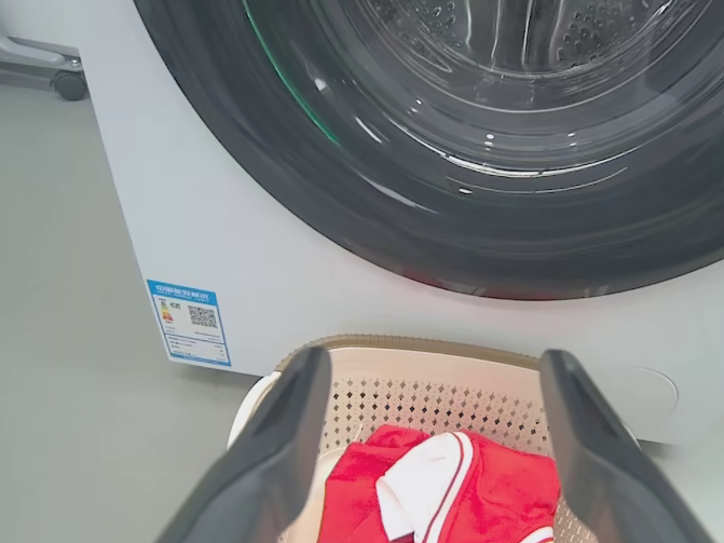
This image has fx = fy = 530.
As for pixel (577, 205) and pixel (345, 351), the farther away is pixel (345, 351).
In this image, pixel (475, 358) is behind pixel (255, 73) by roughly 8.3 cm.
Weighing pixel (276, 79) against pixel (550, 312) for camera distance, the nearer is pixel (276, 79).
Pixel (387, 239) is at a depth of 40.7 cm.
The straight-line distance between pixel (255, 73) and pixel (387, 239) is 14.2 cm.
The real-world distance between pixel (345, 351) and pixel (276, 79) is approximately 21.8 cm.
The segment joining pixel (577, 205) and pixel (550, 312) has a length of 12.1 cm.
